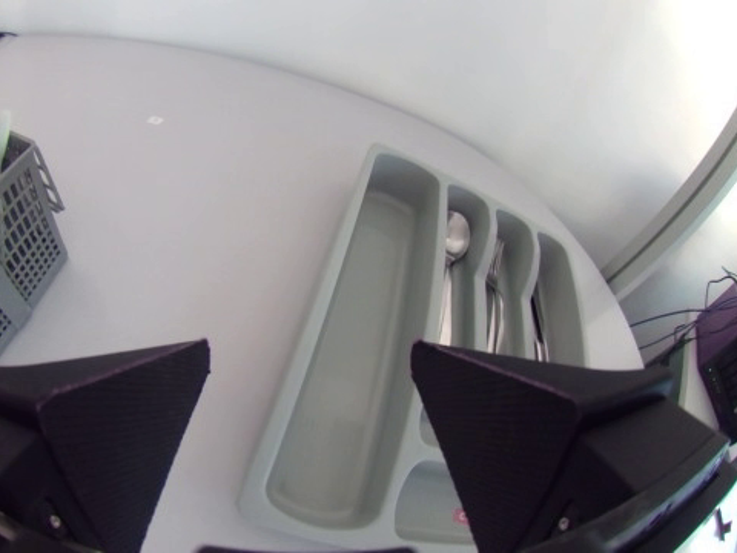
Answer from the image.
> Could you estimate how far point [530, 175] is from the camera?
Close to 66.3 cm.
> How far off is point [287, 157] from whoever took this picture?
Around 38.6 cm.
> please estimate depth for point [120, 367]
I'd estimate 5.8 cm.
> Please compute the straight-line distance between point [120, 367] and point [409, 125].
That's roughly 58.4 cm.
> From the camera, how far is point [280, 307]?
Roughly 27.2 cm.
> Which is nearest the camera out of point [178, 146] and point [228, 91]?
Should be point [178, 146].
